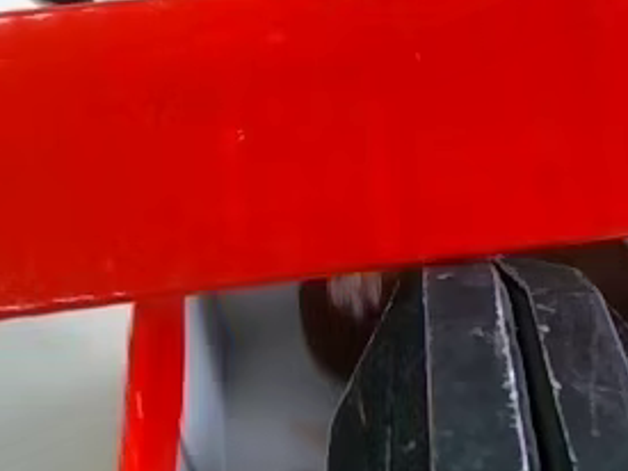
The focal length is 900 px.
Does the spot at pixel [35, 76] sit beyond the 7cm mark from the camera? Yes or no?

yes

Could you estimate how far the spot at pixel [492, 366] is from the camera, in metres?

It's 0.067m away.

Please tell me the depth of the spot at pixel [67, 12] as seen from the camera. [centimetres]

Roughly 9.4cm.

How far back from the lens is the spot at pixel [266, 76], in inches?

3.6in.

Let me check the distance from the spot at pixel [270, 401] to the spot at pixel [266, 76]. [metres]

Around 0.131m, point to point.

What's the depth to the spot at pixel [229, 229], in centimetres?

It's roughly 8.9cm from the lens.

